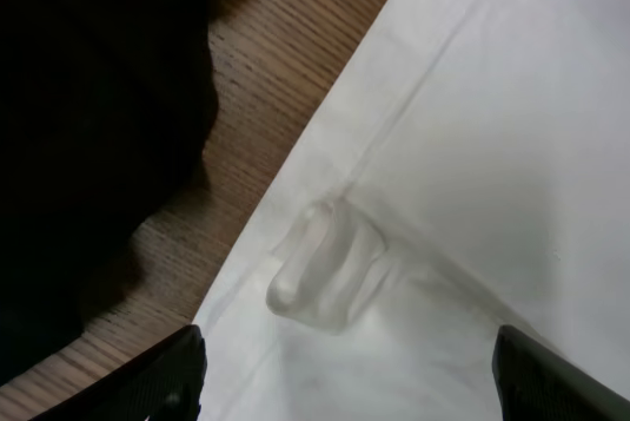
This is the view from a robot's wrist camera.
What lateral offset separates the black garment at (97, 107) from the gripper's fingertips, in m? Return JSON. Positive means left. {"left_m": 0.075}
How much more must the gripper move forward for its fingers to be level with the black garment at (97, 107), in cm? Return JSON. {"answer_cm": 4.3}
